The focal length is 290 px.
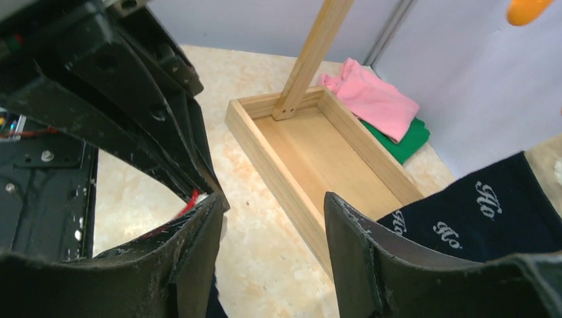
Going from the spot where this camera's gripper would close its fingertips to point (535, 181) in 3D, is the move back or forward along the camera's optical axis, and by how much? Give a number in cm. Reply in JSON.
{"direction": "forward", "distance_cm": 5.5}

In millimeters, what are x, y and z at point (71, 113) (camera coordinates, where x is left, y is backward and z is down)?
(89, -119, -20)

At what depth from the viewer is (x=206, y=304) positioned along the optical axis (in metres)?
0.115

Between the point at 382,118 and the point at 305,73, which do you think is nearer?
the point at 305,73

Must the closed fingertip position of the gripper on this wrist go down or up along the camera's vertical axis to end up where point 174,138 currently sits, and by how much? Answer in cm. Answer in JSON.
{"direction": "up", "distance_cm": 3.2}

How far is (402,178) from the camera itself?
0.522 m

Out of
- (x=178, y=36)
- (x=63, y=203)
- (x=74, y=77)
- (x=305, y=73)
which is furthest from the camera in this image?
(x=178, y=36)

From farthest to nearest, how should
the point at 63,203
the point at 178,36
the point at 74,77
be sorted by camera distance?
the point at 178,36, the point at 63,203, the point at 74,77

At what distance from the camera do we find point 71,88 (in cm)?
11.4

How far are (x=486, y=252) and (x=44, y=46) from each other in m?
0.316

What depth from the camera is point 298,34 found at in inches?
30.42

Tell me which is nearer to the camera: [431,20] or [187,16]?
[187,16]

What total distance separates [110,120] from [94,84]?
0.069 ft

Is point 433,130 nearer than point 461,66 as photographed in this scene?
No

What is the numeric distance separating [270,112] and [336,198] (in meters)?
0.447

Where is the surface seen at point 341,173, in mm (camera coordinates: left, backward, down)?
(-113, -537, 24)

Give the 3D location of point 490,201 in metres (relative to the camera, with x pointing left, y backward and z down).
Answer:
(-0.171, -0.232, 0.033)

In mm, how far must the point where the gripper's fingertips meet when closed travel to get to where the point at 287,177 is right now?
279

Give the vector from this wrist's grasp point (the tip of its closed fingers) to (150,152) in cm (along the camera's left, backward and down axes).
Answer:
(6.5, -0.2, -2.5)

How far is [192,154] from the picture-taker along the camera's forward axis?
0.165 metres

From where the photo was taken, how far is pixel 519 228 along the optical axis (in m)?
0.217

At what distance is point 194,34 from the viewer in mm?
687

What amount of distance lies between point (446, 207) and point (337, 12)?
32.0cm

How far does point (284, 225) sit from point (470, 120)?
516mm

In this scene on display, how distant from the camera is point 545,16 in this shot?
52.5 cm

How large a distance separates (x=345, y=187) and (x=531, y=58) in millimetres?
442

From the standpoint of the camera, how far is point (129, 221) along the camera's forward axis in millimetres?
366
